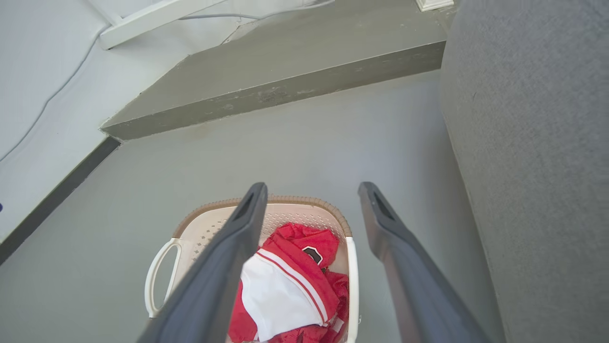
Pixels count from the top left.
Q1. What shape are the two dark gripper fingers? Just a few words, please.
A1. long and tapered

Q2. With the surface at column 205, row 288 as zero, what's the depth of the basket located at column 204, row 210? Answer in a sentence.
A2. The basket located at column 204, row 210 sits 302 millimetres further back.

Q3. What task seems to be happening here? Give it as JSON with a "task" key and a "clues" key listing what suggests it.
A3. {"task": "possibly handling laundry, such as putting clothes into a basket or taking them out", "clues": ["open gripper fingers over the basket", "red and white fabric inside the basket"]}

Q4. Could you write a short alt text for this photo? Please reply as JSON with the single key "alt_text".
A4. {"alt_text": "View from above past two dark gripper fingers to a light-coloured basket holding red and white fabric, on a grey floor beside a grey upholstered surface."}

